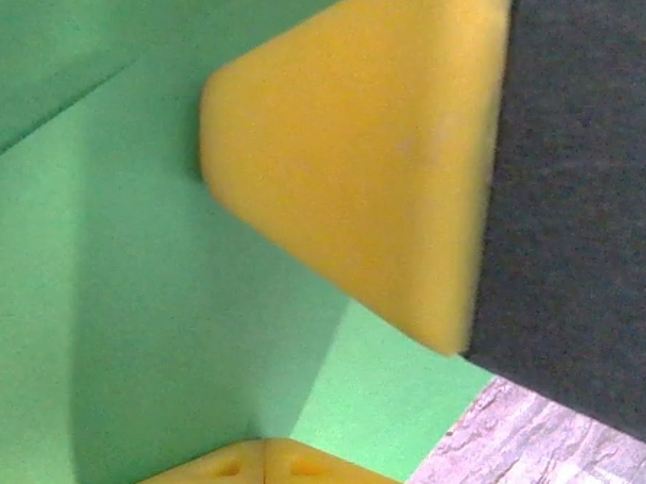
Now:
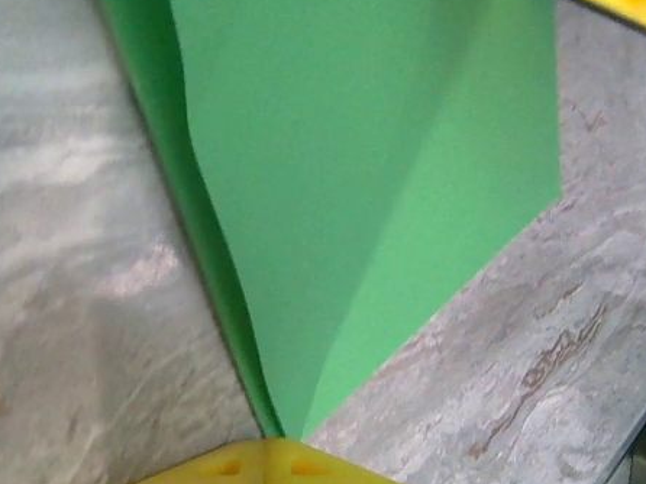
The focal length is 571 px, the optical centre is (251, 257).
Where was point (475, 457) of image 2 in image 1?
out of view
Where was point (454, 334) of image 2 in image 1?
out of view
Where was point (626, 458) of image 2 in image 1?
out of view
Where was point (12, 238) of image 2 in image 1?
out of view
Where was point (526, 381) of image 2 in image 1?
out of view
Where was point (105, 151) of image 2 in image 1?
out of view
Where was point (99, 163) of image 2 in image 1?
out of view
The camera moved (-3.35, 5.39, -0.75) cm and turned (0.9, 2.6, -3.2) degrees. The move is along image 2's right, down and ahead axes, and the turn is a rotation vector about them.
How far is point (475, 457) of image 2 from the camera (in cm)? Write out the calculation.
Match in image 1: out of view, so can't triangulate
Estimated depth ≈ 14.8 cm
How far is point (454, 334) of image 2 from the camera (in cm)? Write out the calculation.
Match in image 1: out of view, so can't triangulate
Estimated depth ≈ 12.6 cm
